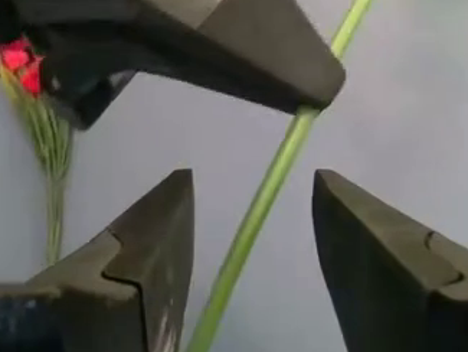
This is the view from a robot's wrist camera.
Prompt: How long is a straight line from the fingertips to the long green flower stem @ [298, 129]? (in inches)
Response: about 0.8 inches

